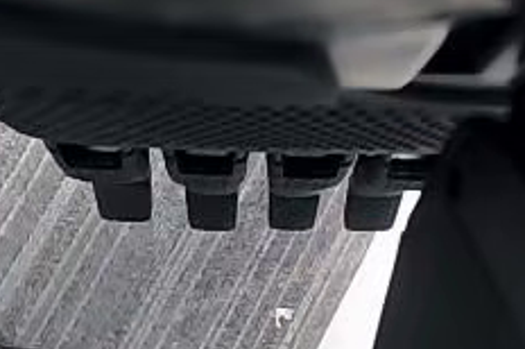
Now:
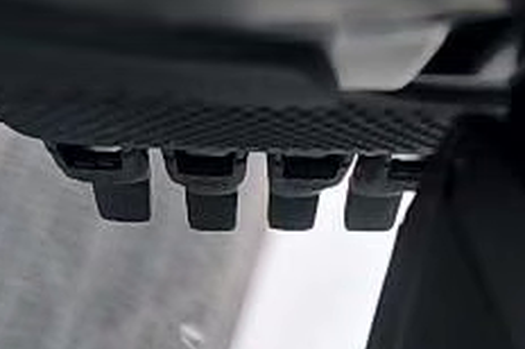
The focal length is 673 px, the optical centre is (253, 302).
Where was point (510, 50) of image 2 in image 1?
on the gripper
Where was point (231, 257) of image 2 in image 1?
[337, 245]
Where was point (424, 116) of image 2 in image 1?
on the gripper
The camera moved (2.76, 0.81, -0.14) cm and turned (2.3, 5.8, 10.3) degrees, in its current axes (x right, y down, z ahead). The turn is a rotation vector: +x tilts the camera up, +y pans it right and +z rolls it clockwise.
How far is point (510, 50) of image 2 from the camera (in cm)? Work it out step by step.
Same point in image 1: it moves with the camera, so can't triangulate
Depth: about 5.5 cm
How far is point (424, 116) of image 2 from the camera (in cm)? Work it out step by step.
Same point in image 1: it moves with the camera, so can't triangulate
Depth: about 6.8 cm
